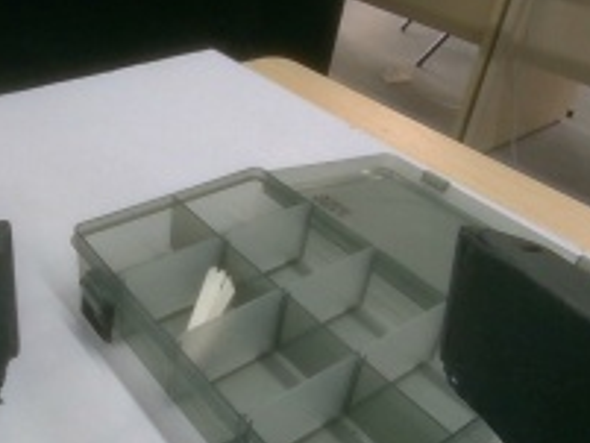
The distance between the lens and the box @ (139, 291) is 311 mm.
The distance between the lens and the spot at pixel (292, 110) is 570 mm.
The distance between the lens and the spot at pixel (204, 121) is 530 mm.
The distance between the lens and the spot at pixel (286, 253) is 382 mm.
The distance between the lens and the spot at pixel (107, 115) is 515 mm.
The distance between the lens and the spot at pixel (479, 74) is 1796 mm.
